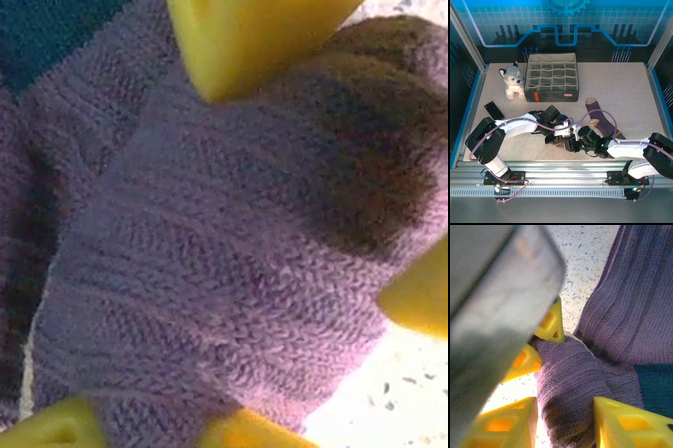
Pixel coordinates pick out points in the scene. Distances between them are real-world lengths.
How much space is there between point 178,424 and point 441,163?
0.130ft

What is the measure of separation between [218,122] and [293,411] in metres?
0.035

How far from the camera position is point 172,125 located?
3.11 inches

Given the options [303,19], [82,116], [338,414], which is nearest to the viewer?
[303,19]

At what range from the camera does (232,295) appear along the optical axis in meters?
0.073

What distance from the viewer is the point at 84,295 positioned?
0.256 feet

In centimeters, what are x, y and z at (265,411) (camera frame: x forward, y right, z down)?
(8.0, 0.5, 2.2)

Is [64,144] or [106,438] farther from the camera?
[64,144]

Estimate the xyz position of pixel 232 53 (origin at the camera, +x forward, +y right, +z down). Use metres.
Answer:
(0.071, 0.001, -0.018)

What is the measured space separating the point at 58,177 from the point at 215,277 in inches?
1.42

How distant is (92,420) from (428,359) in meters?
0.076

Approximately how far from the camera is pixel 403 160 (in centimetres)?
7.3

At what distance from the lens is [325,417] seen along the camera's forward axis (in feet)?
0.424

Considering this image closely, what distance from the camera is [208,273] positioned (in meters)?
0.073

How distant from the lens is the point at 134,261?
7.6 cm

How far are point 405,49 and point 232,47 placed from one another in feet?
0.063

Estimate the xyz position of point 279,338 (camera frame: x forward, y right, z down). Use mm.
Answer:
(75, 6, 12)

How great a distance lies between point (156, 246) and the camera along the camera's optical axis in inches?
2.96

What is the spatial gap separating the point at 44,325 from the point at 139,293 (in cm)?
1.5

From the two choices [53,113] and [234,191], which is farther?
[53,113]

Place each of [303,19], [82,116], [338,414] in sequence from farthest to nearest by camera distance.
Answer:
[338,414], [82,116], [303,19]

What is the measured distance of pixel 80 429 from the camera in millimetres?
79

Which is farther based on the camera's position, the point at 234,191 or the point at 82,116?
the point at 82,116
